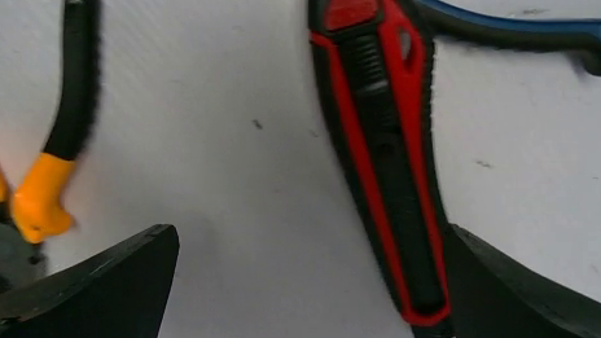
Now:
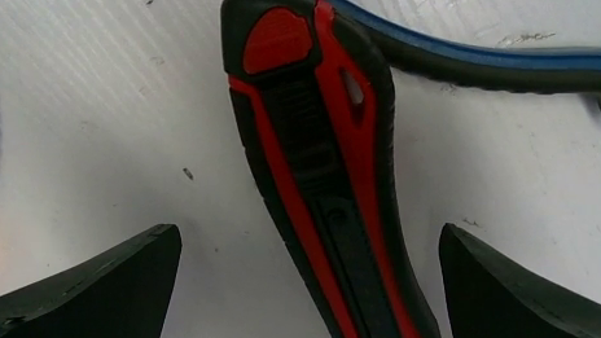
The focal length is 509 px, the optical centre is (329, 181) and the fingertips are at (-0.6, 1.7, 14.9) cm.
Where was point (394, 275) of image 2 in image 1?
[430, 200]
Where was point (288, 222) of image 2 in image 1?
[348, 152]
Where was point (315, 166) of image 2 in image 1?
[374, 103]
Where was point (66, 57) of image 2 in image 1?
[164, 28]
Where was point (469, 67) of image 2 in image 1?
[487, 31]
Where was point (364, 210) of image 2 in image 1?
[410, 140]
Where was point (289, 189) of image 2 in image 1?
[352, 122]
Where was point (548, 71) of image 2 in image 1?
[546, 34]
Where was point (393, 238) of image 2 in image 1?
[430, 168]
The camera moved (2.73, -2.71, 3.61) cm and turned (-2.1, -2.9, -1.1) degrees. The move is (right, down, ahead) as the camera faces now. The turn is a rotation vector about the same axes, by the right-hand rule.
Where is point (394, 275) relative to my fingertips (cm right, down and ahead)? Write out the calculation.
In image 1: (430, 200)
Lens distortion: small
With the camera's turn undone = (430, 200) rotated by (2.1, 2.9, 1.1) degrees = (457, 184)
Shift in y = 184 - 275 = -91 px
Pixels from centre = 184 - 181 = 3 px
Depth = (focal length * move down - pixels from centre * move ahead) / shift = (509 * (-2.71) - 3 * 3.61) / (-91) = (-1379.39 - 10.83) / (-91) = -1390.22 / (-91) = 15.3 cm
Right of the camera = (x - centre x) * depth / focal length = (394 - 329) * 15.3 / 509 = 2.0 cm
Down from the camera = (y - centre y) * depth / focal length = (275 - 181) * 15.3 / 509 = 2.8 cm
From the fingertips = (right, down, depth) - fingertips = (2.0, 2.8, 15.3) - (-0.6, 1.7, 14.9) = (2.6, 1.1, 0.4) cm
Is that point where the fingertips would close? maybe
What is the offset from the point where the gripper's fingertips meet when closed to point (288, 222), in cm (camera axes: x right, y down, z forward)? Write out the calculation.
In image 1: (348, 152)
Lens distortion: small
With the camera's turn undone = (348, 152) rotated by (2.1, 2.9, 1.1) degrees = (375, 134)
Shift in y = 134 - 222 = -88 px
Pixels from centre = 134 - 181 = -47 px
Depth = (focal length * move down - pixels from centre * move ahead) / shift = (509 * (-2.71) - (-47) * 3.61) / (-88) = (-1379.39 - (-169.67)) / (-88) = -1209.72 / (-88) = 13.7 cm
Right of the camera = (x - centre x) * depth / focal length = (288 - 329) * 13.7 / 509 = -1.1 cm
Down from the camera = (y - centre y) * depth / focal length = (222 - 181) * 13.7 / 509 = 1.1 cm
From the fingertips = (right, down, depth) - fingertips = (-1.1, 1.1, 13.7) - (-0.6, 1.7, 14.9) = (-0.5, -0.6, -1.2) cm
Is that point where the fingertips would close? maybe
